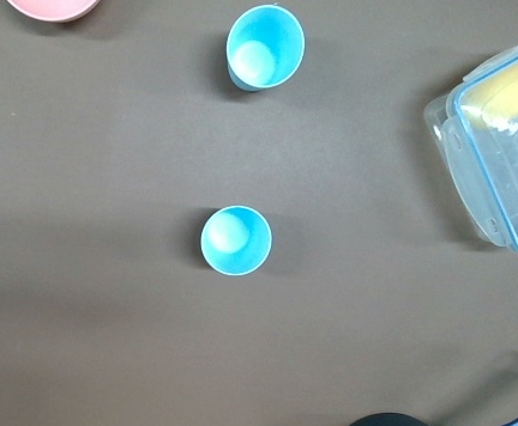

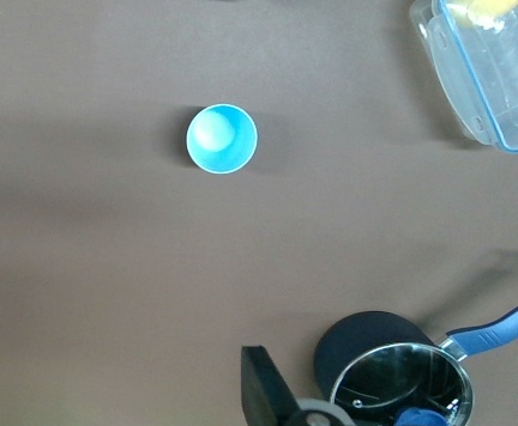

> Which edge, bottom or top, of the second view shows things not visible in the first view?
bottom
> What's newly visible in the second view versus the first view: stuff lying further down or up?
down
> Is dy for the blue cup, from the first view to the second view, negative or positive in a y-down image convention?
negative
